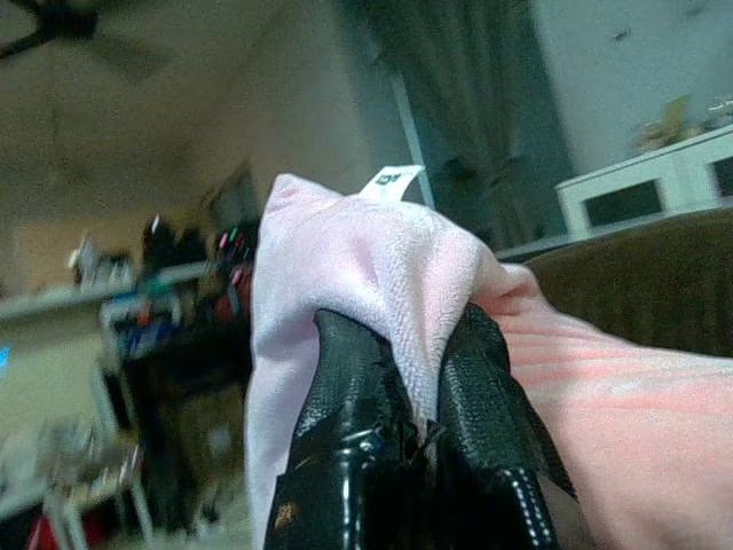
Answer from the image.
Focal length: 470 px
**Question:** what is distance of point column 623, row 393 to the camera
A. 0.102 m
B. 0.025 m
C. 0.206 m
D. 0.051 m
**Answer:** A.

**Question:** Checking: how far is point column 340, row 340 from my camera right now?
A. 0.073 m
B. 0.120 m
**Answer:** A.

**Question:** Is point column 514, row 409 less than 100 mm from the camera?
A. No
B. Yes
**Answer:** B.

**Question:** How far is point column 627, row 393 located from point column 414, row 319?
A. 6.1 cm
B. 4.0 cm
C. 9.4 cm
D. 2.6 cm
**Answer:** A.

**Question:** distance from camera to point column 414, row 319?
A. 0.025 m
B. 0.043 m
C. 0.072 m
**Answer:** C.

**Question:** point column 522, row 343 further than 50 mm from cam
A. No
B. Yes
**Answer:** B.

